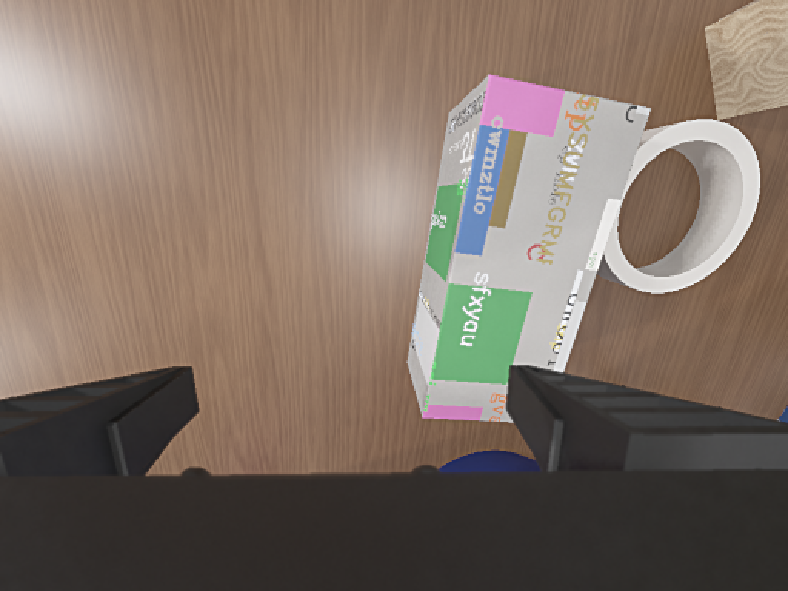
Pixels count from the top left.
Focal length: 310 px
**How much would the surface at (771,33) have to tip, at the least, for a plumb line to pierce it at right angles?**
90 degrees.

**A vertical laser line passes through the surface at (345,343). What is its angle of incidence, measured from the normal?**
0 degrees.

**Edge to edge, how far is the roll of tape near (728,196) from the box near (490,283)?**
2.0 cm.

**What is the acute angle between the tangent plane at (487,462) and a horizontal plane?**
58 degrees.

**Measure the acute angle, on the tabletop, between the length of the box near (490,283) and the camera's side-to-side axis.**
82 degrees.

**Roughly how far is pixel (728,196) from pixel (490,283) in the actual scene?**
17.1 cm.

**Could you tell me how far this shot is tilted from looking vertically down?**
18 degrees.

